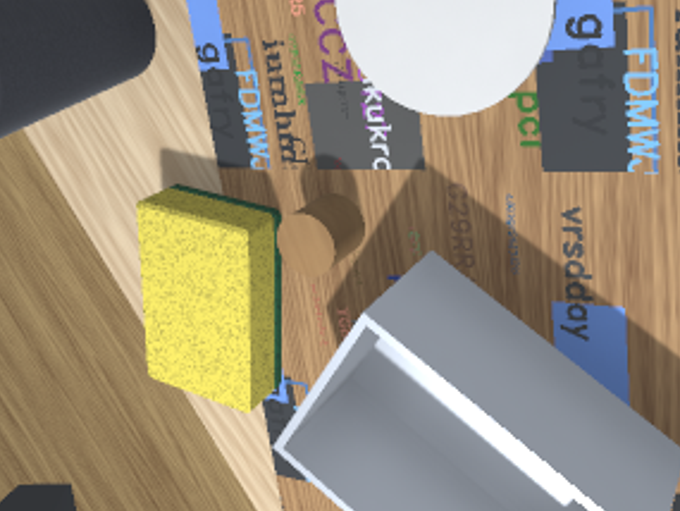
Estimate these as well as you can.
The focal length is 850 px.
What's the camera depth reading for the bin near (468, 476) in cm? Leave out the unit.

42.9

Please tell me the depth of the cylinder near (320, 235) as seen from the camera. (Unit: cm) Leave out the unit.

38.5

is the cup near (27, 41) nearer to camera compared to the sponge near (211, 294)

yes

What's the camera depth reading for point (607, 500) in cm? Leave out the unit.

32.4

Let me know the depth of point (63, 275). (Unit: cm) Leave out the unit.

172.6

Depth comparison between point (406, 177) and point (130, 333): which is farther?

point (130, 333)

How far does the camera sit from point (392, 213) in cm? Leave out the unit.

39.7

